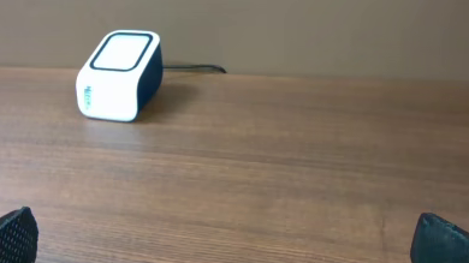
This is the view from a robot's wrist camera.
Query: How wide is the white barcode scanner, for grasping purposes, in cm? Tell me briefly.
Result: Close to 11.1 cm.
